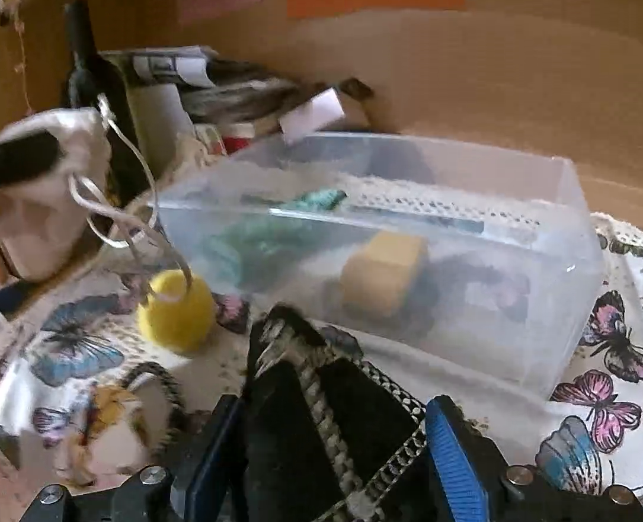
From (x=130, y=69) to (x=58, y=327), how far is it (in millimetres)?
305

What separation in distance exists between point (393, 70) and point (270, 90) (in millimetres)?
137

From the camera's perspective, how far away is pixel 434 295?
15.4 centimetres

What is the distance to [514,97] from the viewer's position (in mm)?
319

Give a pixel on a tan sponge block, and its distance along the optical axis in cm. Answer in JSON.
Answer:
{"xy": [385, 272], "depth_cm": 16.1}

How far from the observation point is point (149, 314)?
189mm

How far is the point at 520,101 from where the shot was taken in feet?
1.041

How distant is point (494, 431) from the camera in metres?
0.133

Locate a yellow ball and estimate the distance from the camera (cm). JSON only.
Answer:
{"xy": [174, 310], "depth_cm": 18.7}

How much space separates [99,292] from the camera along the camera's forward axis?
25.7 cm

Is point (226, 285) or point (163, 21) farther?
point (163, 21)

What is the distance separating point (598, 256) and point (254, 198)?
0.272 metres

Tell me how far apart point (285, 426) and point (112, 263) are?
0.293m

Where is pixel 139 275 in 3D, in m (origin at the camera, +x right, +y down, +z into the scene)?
(-0.153, 0.008, 0.281)

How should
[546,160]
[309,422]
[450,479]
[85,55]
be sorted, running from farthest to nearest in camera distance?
[85,55] > [546,160] > [309,422] > [450,479]

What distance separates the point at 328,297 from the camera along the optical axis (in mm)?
190

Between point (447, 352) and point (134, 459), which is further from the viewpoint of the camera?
point (447, 352)

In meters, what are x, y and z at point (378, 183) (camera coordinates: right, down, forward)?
(0.053, -0.074, 0.341)

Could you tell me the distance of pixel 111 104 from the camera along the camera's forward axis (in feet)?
1.005
